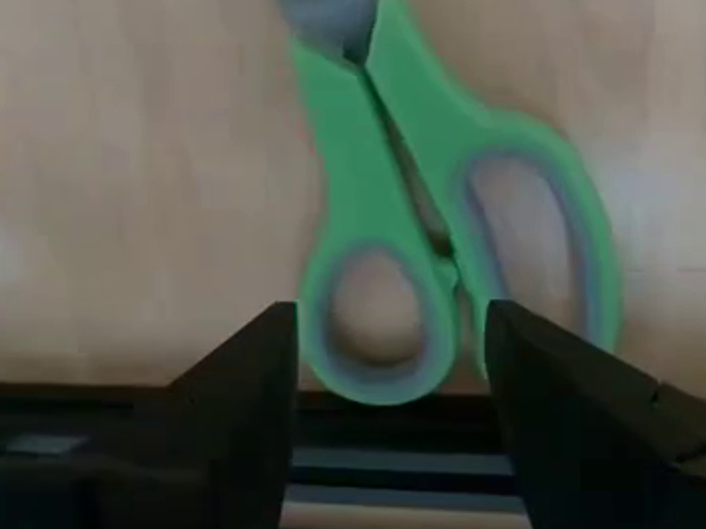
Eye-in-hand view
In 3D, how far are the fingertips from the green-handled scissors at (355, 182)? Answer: 3.9 cm
